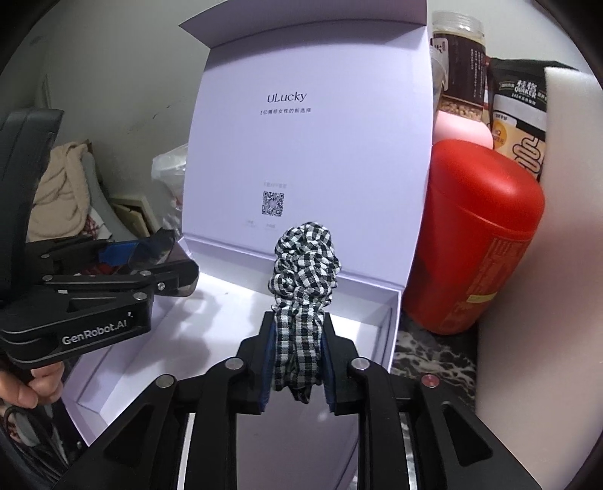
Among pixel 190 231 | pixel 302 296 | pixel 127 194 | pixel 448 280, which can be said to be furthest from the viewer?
pixel 127 194

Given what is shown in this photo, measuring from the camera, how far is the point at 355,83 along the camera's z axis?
5.16 inches

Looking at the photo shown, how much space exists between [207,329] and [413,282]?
7.75 inches

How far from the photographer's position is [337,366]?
0.08 meters

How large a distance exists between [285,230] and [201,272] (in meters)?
0.14

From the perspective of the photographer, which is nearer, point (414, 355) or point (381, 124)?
point (381, 124)

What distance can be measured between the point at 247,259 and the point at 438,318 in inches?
7.02

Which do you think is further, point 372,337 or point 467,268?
point 372,337

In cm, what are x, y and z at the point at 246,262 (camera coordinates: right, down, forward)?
(-4.7, 0.5, 21.2)

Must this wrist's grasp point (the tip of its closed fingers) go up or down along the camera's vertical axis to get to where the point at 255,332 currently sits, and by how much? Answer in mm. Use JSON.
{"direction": "down", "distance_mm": 33}

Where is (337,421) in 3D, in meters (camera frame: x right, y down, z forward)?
(0.030, 0.125, 0.142)

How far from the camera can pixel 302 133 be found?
0.16 m

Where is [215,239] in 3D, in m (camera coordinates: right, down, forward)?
(-0.079, -0.017, 0.214)

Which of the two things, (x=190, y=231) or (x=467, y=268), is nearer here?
(x=467, y=268)

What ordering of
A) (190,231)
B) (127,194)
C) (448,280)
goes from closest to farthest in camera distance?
1. (448,280)
2. (190,231)
3. (127,194)

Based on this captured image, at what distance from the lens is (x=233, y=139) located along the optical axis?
0.591 ft

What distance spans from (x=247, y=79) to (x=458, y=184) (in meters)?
0.19

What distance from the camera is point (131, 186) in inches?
27.19

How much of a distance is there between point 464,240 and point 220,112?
0.23 metres

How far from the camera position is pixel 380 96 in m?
0.13

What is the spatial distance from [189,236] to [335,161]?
0.17 metres

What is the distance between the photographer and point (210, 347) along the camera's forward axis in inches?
7.73

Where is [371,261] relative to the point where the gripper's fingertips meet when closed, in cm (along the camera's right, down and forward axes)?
(5.2, -3.3, 3.3)

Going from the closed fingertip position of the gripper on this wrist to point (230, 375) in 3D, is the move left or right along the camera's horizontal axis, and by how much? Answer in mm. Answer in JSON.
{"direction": "left", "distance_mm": 24}

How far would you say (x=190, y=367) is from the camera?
0.595 feet

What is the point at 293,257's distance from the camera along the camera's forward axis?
131mm

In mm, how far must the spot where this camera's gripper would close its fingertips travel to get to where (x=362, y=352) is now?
88
